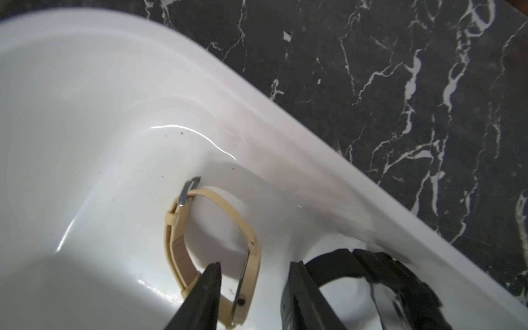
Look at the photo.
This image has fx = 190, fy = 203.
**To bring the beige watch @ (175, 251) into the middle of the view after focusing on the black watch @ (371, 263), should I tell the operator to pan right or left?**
left

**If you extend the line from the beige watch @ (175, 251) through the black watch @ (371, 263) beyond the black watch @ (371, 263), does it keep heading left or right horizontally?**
right

